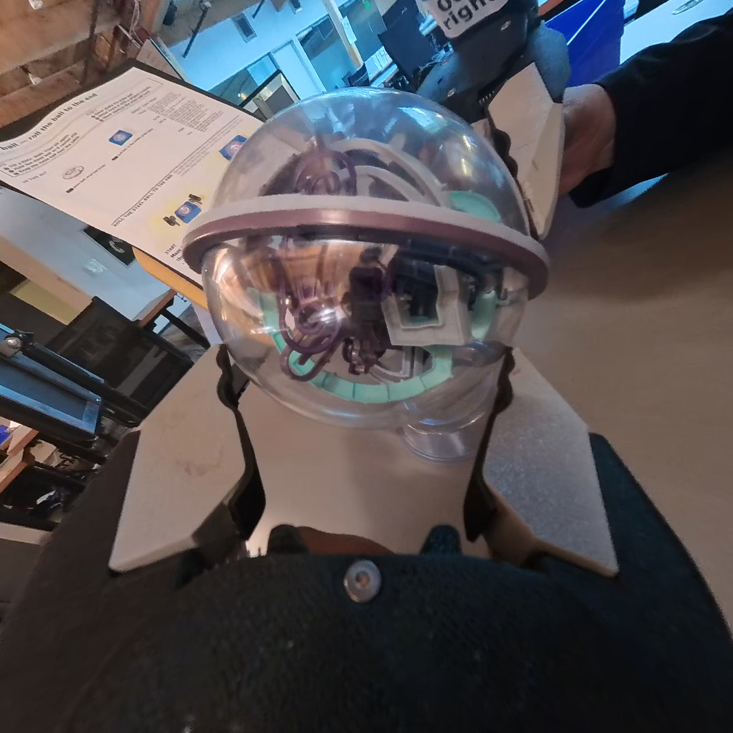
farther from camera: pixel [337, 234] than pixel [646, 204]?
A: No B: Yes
A
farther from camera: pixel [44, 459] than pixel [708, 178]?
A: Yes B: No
A
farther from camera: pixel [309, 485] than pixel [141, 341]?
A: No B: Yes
A
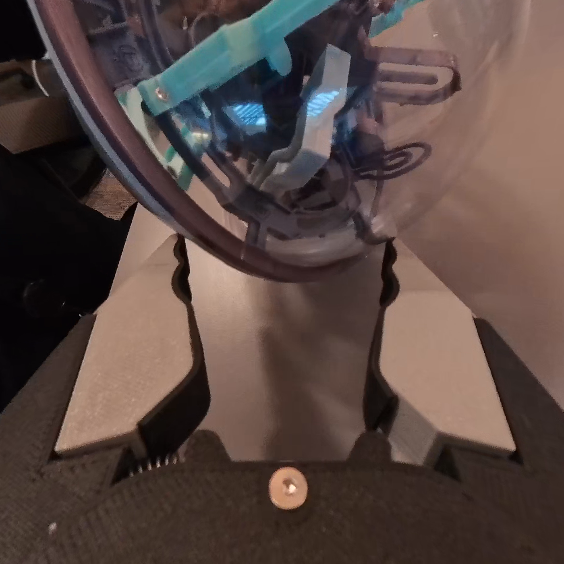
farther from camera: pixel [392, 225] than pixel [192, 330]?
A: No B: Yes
B
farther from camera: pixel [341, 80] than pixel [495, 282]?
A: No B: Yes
A
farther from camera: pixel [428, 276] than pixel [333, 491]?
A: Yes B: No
A
